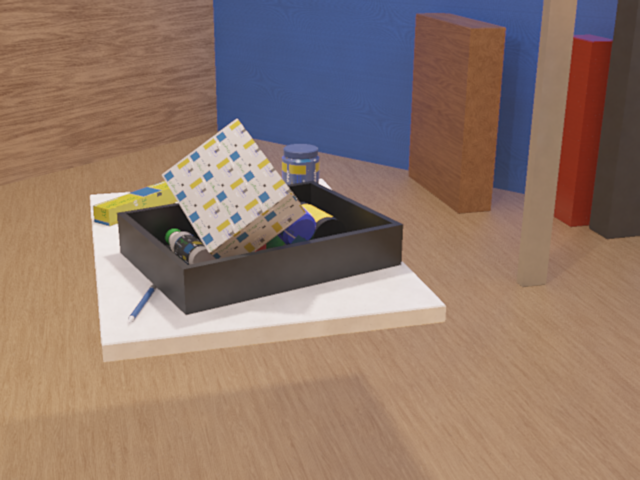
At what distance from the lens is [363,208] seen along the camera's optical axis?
1523mm

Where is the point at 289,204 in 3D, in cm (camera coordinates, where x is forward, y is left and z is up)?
(132.7, 4.8, 5.5)

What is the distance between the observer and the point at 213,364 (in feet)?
8.167

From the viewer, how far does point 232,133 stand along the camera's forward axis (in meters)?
1.417

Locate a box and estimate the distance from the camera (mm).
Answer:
(232, 194), 1351 mm

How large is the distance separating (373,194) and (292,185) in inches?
95.61

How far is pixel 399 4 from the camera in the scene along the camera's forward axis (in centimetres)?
422.0

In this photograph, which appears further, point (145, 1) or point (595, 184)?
point (145, 1)

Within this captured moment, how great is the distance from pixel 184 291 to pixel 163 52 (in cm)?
374.1

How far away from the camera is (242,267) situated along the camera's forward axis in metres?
1.303

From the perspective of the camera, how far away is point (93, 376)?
2.418m

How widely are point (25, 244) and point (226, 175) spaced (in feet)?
7.436

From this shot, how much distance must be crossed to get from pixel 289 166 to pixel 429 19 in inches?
95.82

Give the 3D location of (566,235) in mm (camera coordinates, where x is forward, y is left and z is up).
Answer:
(3546, -1027, 19)

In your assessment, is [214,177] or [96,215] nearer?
[214,177]

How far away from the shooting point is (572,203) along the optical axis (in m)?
3.605

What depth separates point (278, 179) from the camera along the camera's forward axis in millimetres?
1332

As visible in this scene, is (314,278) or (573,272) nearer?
(314,278)

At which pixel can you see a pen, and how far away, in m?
(142, 303), 1.293 m
